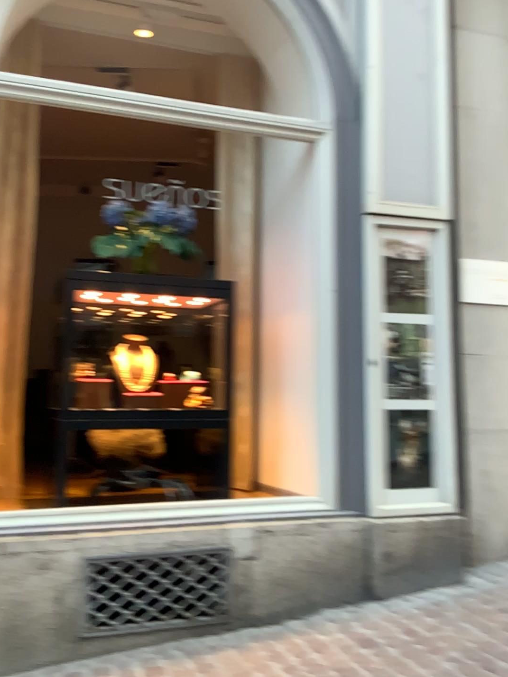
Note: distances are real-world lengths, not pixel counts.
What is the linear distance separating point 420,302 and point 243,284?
1.04 m

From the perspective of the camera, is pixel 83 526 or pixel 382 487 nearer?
pixel 83 526

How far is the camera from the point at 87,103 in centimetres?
362

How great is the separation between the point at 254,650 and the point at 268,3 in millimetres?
3247

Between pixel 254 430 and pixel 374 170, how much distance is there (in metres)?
1.64

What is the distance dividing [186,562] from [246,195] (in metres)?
2.22

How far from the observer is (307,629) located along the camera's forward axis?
350 cm

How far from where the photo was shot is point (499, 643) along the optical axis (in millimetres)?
3229

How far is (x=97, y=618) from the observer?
3.39 meters

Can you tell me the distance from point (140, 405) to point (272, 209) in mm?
1418

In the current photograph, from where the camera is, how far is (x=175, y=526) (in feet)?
11.7

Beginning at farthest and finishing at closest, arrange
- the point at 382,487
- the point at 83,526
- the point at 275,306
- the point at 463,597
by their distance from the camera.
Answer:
the point at 275,306 → the point at 382,487 → the point at 463,597 → the point at 83,526

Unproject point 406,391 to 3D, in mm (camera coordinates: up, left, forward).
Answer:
(-295, -860, 4246)

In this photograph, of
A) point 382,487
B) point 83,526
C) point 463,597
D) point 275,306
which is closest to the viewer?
point 83,526

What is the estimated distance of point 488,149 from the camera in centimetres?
430

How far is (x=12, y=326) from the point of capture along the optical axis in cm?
416

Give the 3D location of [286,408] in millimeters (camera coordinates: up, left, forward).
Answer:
(-396, -182, 4284)

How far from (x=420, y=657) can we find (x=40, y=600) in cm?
161

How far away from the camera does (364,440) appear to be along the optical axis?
13.1ft

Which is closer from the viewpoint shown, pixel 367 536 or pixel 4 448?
pixel 367 536

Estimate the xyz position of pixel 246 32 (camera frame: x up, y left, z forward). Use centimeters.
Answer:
(178, 4, 428)

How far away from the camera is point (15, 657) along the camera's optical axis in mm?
3240
